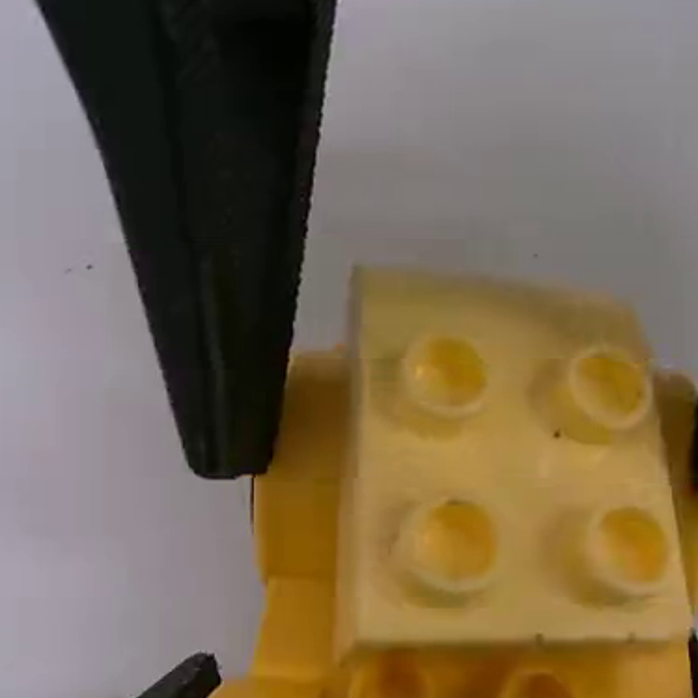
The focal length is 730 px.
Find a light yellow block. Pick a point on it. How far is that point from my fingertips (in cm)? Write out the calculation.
Where the fingertips would meet: at (452, 689), depth ≈ 9.5 cm
Light yellow block: at (510, 501), depth ≈ 7.3 cm
Forward = object depth - fingertip depth = 7.3 - 9.5 = -2.2 cm
Right of the fingertips ≈ 0.6 cm
Down from the fingertips ≈ -2.7 cm
Distance = √(forward² + right² + down²) = √((-2.2)² + 0.6² + (-2.7)²) = 3.5 cm
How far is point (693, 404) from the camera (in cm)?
9.0
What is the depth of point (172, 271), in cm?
7.0
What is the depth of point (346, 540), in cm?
7.6
